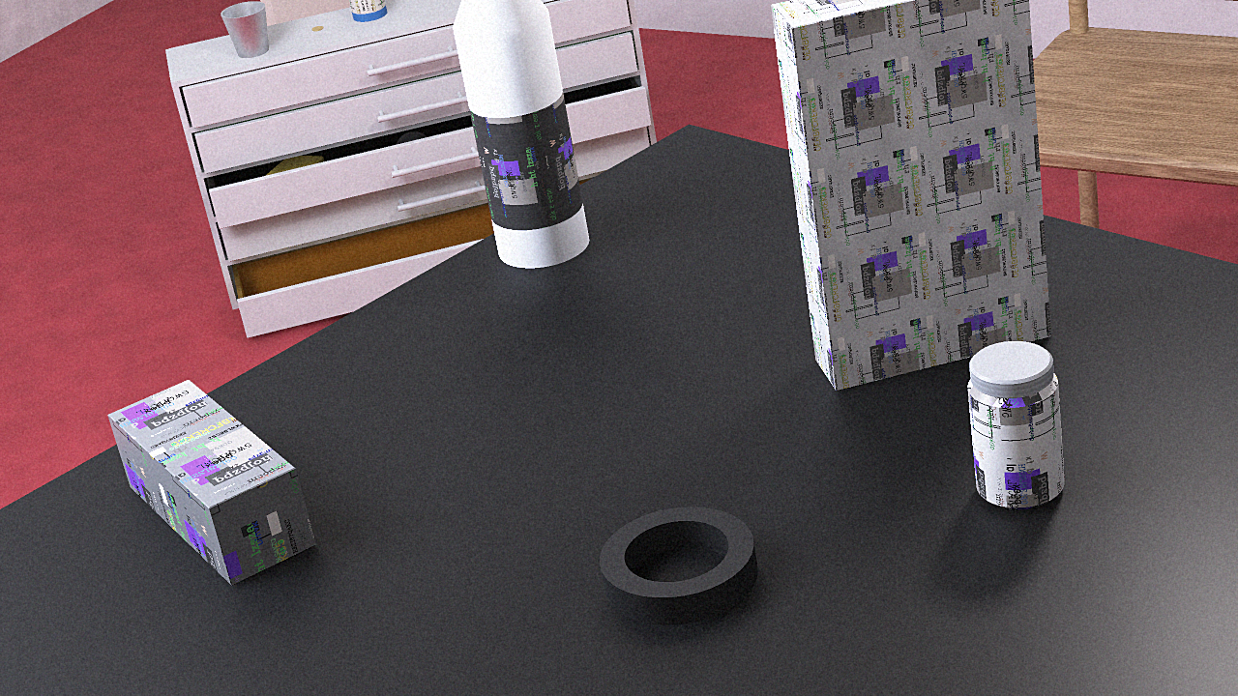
### Quick check: width of the roll of tape at [685, 594] in metres?
approximately 0.11m

### Quick check: width of the jar at [1016, 425] in metres?
approximately 0.06m

### What is the true length of the jar at [1016, 425], not its size in pixels in metres?
approximately 0.12m

